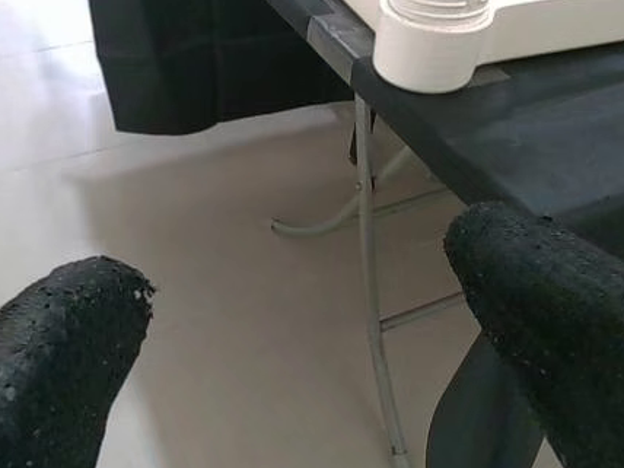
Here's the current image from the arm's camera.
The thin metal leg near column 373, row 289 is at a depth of 91.4 centimetres.
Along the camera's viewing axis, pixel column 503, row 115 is 32.3 centimetres out.
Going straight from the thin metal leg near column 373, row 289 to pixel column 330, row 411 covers 21.5 centimetres.
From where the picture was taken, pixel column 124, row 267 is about 9.6 centimetres away.
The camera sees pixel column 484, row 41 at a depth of 33.1 centimetres.
